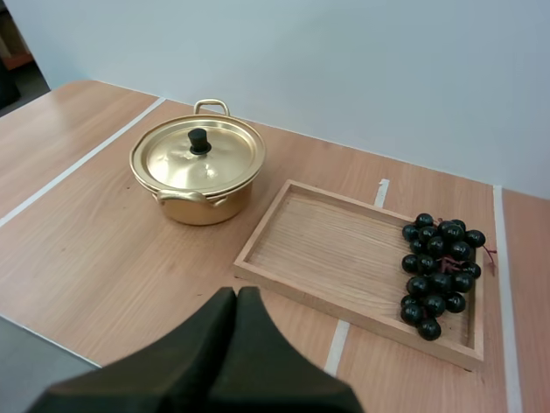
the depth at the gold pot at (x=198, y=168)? 41.0 cm
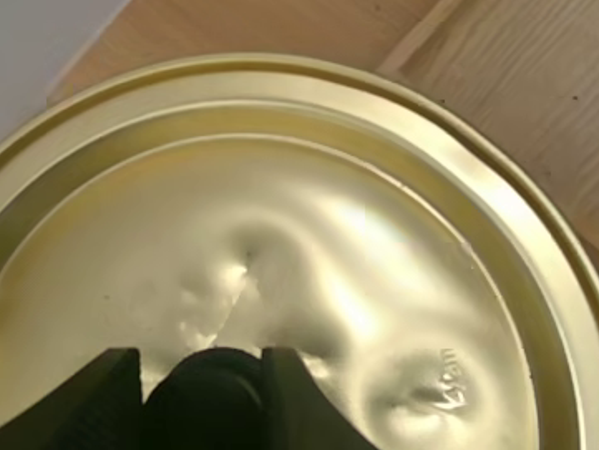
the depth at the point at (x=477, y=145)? 13.9 cm
